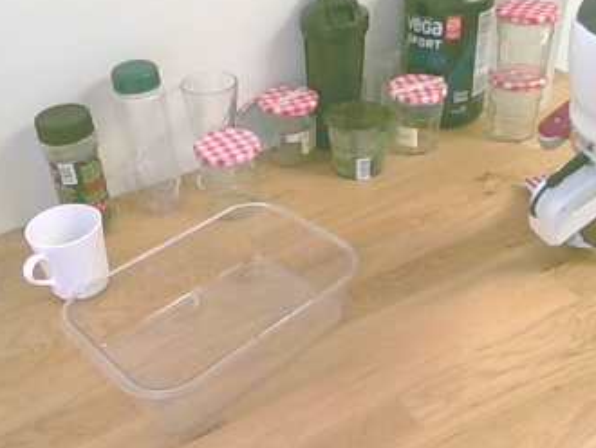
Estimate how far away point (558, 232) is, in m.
0.687
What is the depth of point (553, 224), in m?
0.671
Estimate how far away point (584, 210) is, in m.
0.683
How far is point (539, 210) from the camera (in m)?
0.668
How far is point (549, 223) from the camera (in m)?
0.668
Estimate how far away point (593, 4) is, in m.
0.528
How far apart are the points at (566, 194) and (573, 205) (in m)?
0.017
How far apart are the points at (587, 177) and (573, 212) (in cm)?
4.0
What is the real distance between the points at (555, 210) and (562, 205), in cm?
0.8
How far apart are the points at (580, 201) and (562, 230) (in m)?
0.033
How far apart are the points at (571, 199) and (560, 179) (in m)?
0.023
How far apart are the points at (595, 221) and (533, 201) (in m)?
0.119
